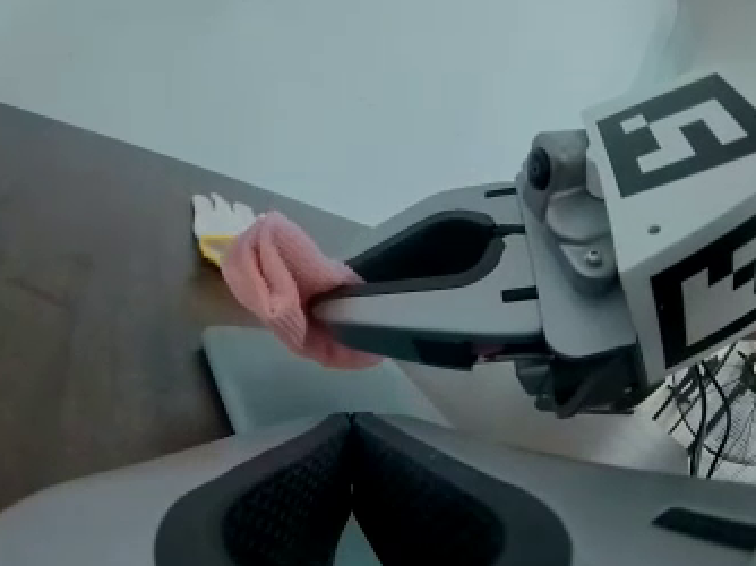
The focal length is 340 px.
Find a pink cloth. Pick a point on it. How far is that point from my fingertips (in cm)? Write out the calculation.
Where the fingertips would meet: pixel (375, 409), depth ≈ 11.0 cm
Pink cloth: pixel (272, 268), depth ≈ 14.2 cm
Forward = object depth - fingertip depth = 14.2 - 11.0 = 3.2 cm
Right of the fingertips ≈ -4.2 cm
Down from the fingertips ≈ -4.7 cm
Total distance = sqrt(forward^2 + right^2 + down^2) = sqrt(3.2^2 + (-4.2)^2 + (-4.7)^2) = 7.1 cm
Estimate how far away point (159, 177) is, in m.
0.436
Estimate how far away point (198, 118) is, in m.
0.546
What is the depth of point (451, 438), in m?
0.088
